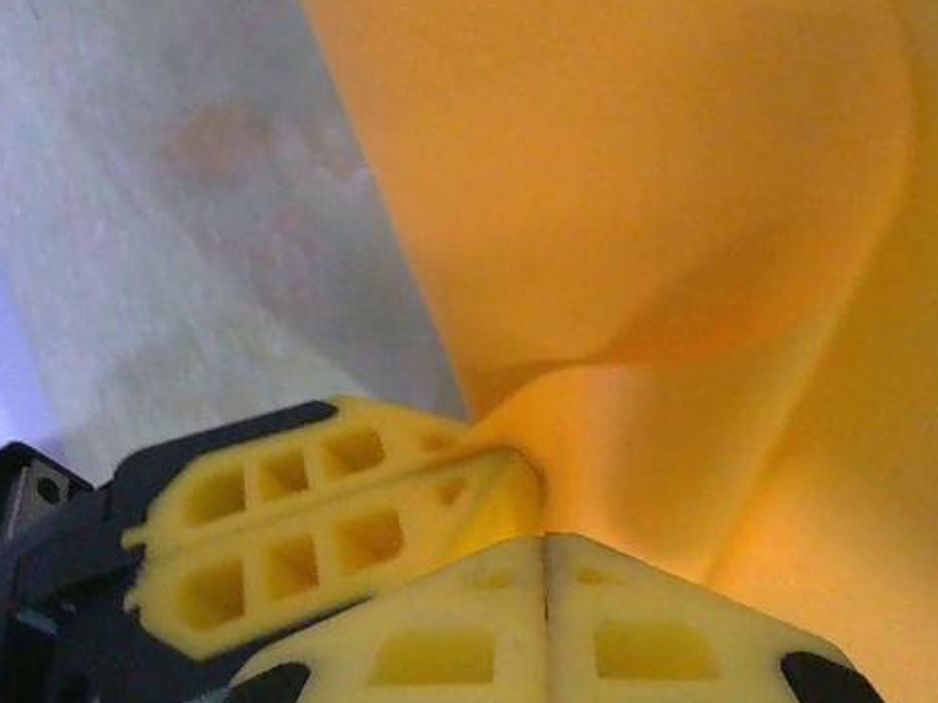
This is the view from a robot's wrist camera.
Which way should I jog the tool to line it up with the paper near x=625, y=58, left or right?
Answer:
Right, no doubt.
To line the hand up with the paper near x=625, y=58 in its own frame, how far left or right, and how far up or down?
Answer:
The gripper should go 1.1 cm to the right and 5.5 cm up.
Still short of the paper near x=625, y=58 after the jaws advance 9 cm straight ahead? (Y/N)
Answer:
N
